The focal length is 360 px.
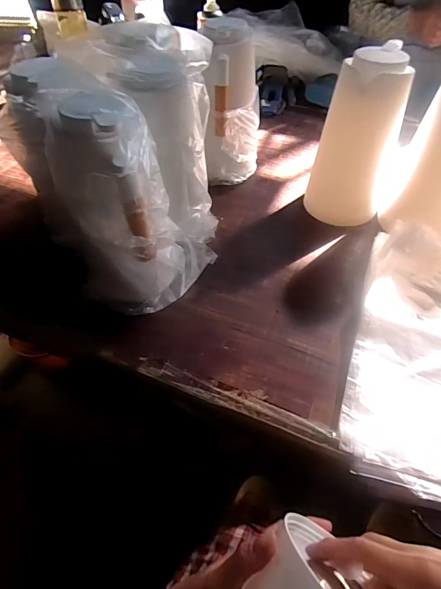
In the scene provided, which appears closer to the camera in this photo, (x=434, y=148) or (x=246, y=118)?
(x=434, y=148)

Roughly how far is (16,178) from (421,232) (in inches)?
29.71

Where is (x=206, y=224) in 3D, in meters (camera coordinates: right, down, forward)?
(-0.022, -0.110, 0.573)

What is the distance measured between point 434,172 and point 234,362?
0.400 meters

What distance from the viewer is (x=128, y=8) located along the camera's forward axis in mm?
812

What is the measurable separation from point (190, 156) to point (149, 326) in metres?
0.252

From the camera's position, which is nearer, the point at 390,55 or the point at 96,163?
the point at 96,163

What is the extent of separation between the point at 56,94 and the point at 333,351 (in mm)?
453

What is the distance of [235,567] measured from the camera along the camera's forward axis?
24.8 cm

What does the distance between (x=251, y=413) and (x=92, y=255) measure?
11.32 inches

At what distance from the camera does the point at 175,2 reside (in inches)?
78.40

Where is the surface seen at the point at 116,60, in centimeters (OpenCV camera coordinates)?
(-12.5, -28.1, 43.9)

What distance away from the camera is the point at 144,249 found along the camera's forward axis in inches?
16.20

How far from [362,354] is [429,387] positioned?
0.082 m

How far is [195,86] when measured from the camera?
503mm

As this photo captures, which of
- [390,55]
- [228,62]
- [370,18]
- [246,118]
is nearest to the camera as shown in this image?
[390,55]

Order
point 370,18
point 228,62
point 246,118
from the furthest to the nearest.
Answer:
point 370,18
point 246,118
point 228,62

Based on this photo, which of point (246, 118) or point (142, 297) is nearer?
point (142, 297)

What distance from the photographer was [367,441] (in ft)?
1.275

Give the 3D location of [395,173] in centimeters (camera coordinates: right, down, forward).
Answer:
(29.1, -20.1, 60.6)

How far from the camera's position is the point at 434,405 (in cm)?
41.7

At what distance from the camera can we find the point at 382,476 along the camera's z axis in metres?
0.369

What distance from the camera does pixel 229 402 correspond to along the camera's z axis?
16.82 inches
